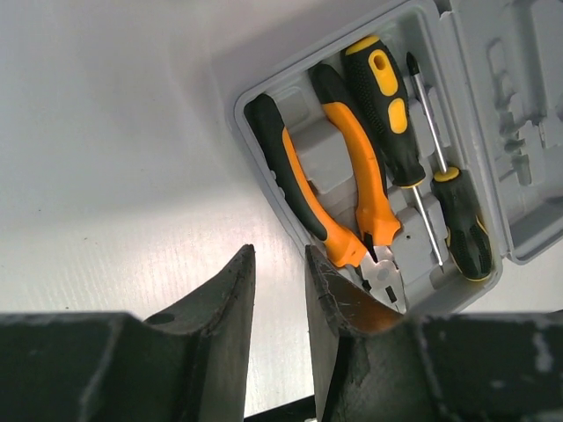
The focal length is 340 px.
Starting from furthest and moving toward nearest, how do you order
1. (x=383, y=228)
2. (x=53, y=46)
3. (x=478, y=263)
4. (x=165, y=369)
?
(x=478, y=263) → (x=383, y=228) → (x=53, y=46) → (x=165, y=369)

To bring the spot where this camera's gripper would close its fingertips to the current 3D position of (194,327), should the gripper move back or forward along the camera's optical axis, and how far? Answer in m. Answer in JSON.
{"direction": "back", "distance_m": 0.084}

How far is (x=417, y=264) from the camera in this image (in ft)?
0.721

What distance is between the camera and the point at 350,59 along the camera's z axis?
16.9 cm

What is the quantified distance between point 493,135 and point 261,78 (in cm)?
15.1

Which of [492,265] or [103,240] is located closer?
[103,240]

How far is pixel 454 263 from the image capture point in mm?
240

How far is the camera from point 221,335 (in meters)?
0.067

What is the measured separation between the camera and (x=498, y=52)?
206mm

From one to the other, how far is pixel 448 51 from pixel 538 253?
0.545ft

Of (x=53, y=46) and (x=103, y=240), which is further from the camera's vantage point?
(x=103, y=240)

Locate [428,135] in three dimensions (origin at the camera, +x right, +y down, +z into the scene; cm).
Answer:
(8.3, -4.4, 19.6)

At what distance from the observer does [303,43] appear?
0.581ft

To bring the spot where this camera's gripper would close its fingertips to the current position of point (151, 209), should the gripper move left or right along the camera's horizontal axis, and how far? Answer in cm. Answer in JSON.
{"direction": "left", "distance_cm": 6.7}

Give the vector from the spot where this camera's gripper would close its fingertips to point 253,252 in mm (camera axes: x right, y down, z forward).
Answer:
(-10, -2, -8)

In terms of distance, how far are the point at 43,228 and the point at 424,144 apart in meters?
0.206

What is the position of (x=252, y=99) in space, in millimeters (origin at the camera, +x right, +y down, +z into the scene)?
(-15, -53, 162)

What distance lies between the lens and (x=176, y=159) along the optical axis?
0.574 ft

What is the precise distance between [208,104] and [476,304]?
0.257m

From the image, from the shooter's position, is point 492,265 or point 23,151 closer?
point 23,151

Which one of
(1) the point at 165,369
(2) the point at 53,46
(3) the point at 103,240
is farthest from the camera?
(3) the point at 103,240

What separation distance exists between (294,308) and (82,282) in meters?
0.124

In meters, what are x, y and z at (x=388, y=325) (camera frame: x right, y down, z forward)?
(0.021, 0.023, 0.069)

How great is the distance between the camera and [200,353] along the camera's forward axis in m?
0.051

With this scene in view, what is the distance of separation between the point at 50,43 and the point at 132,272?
114 mm

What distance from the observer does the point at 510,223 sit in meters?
0.252

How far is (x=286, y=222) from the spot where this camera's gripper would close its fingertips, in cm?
3.7
